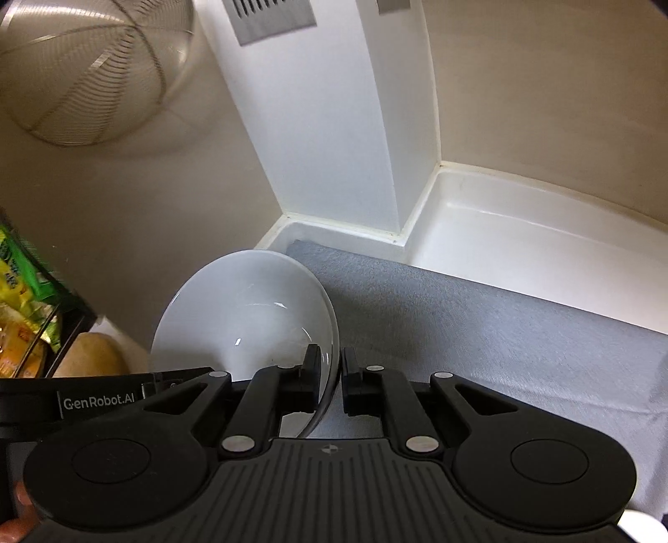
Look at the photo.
depth order the surface at <317, 89> vs the surface at <522, 346> - farther: The surface at <522, 346>.
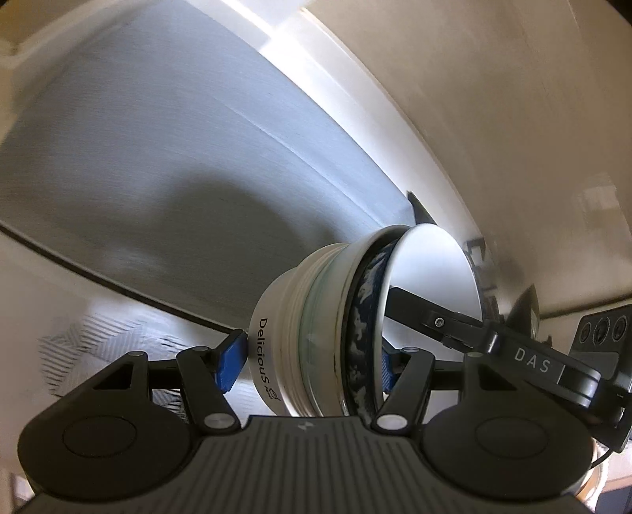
depth order the surface at <443, 315> vs the surface at <458, 153> - farther: The surface at <458, 153>.
